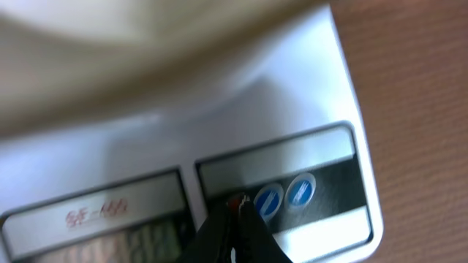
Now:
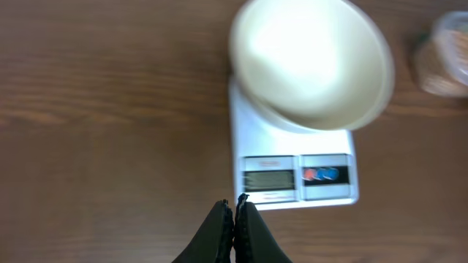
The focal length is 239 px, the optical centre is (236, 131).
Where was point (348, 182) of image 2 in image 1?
[364, 201]
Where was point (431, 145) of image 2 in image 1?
out of view
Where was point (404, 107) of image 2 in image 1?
out of view
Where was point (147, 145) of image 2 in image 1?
out of view
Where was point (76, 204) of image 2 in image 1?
out of view
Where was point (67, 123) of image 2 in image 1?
out of view
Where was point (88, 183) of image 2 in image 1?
out of view
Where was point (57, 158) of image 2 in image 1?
out of view
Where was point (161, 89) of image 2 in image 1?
out of view
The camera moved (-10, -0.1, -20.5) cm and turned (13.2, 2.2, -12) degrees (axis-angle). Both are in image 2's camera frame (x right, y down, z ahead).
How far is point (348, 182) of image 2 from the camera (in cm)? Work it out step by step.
In image 1: (364, 201)
Lens distortion: small
Without the rotation = (364, 201) rotated by (-13.2, -2.2, 12) degrees = (341, 292)
Shift in y = 292 - 182 = 110 px
Pixels from centre = 292 - 131 = 161 px
Depth = (focal length * move down - pixels from centre * move ahead) / shift = (239 * (-0.1) - 161 * (-20.5)) / 110 = (-23.9 - (-3300.5)) / 110 = 3276.6 / 110 = 29.8 cm
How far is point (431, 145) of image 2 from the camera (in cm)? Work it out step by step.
In image 1: out of view, so can't triangulate
Estimated depth ≈ 35.1 cm
